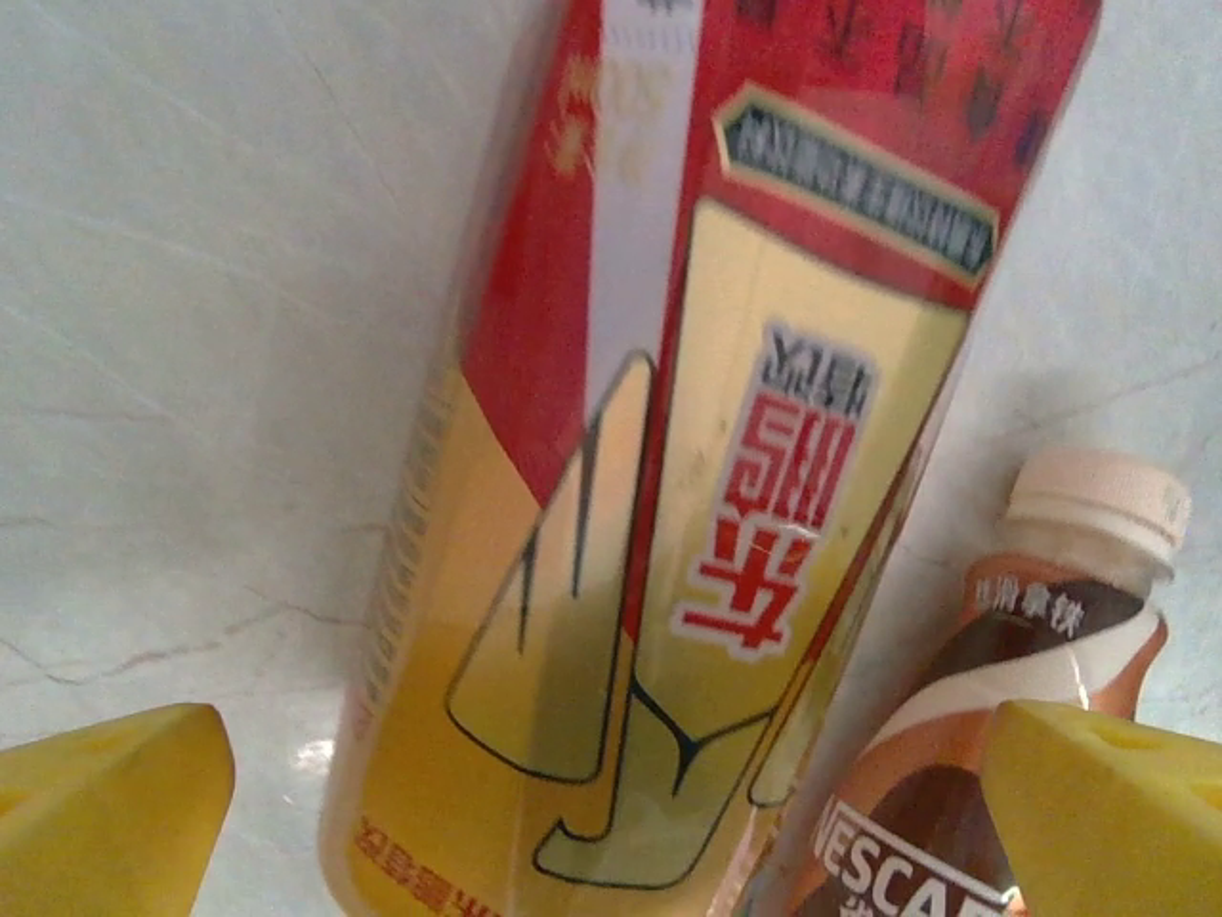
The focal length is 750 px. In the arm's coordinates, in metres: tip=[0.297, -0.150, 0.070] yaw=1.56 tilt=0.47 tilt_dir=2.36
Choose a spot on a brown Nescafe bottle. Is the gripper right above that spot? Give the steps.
Brown Nescafe bottle: pixel (940, 744)
Spot straight below the gripper: (606, 744)
Offset right in the image ≈ 0.076 m
Offset up in the image ≈ -0.026 m
Image right, in the arm's axes = (cos(yaw), sin(yaw)) = (cos(1.56), sin(1.56)) = (0.011, 1.000)
Image up, in the arm's axes = (-sin(yaw), cos(yaw)) = (-1.000, 0.011)
Move = offset right · image right + offset up · image up = 0.076 · (0.011, 1.000) + (-0.026) · (-1.000, 0.011) = (0.027, 0.076) m
New position = tip + move = (0.297, -0.150) + (0.027, 0.076) = (0.324, -0.074) m
Length of the move = √(0.027² + 0.076²) = 0.081 m
Lined up (within 0.02 m)? 0.081 ≥ 0.02, so no
